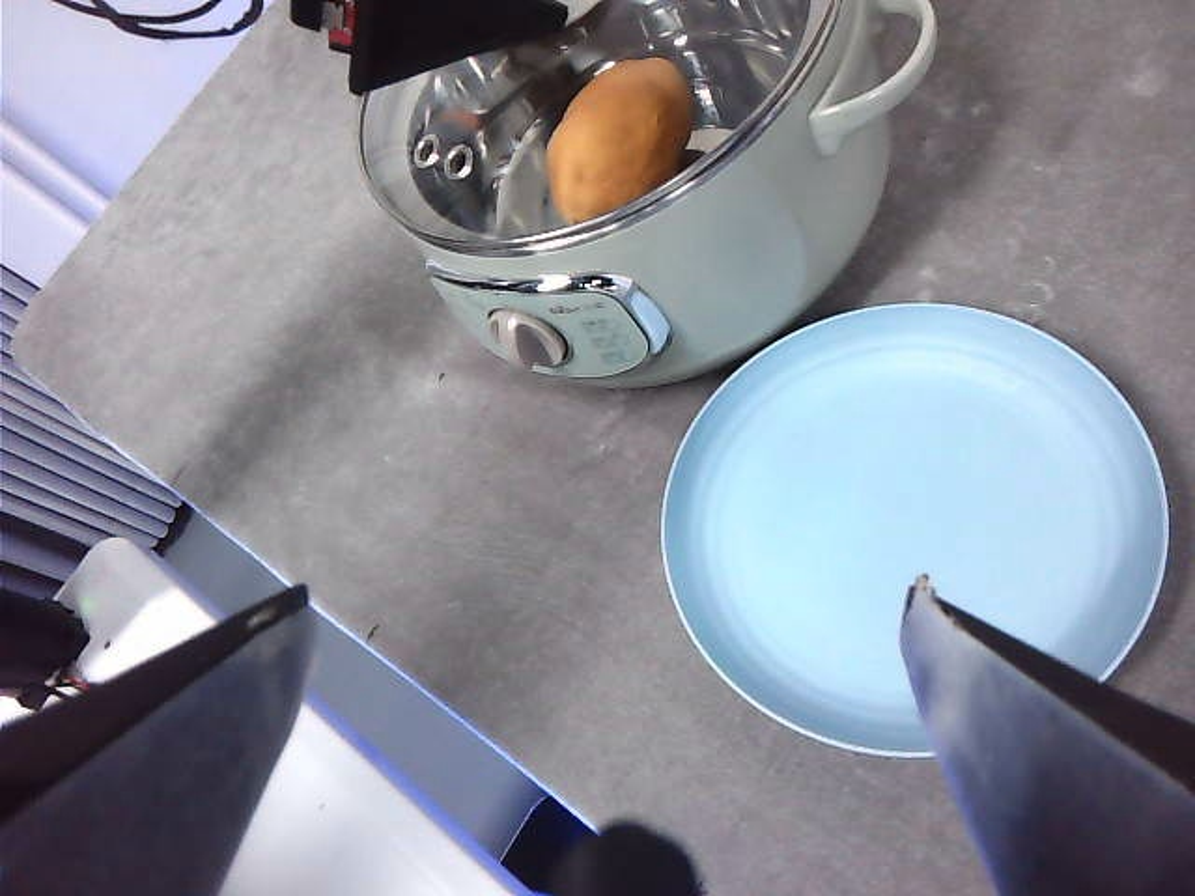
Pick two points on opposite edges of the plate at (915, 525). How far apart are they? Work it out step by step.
Real size ≈ 20.1 cm
Opposite edges: (684, 623), (1140, 420)
Size in the image = √((1140 - 684)² + (623 - 420)²) = 499 px
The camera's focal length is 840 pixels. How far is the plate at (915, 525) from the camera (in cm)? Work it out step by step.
Depth = focal length · real size / size in the image = 840 · 20.1 / 499 = 33.8 cm
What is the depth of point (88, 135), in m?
1.187
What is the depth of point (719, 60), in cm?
44.4
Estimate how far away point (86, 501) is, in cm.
143.2
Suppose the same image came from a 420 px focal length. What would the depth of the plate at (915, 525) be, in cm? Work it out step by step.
Depth = focal length · real size / size in the image = 420 · 20.1 / 499 = 16.9 cm
